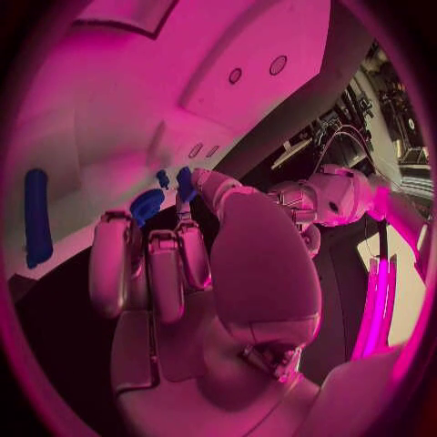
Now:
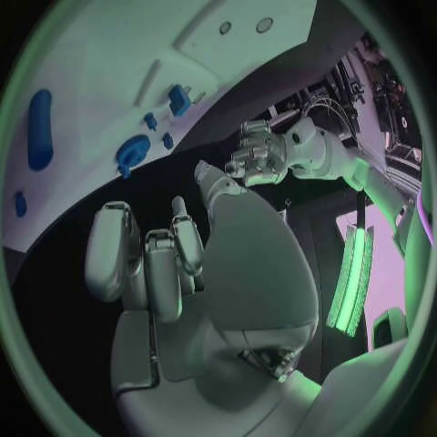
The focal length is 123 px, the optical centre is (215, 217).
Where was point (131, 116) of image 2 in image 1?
[142, 175]
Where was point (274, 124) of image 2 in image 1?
[288, 156]
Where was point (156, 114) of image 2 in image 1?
[167, 171]
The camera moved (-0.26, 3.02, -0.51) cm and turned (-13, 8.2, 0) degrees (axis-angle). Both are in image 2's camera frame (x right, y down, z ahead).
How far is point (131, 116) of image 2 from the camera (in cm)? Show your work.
In image 1: (142, 175)
Lens distortion: too large to triangulate
Depth by eye ≈ 10.6 cm
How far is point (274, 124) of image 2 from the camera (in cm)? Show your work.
In image 1: (288, 156)
Lens distortion: too large to triangulate
Depth by eye ≈ 117.1 cm
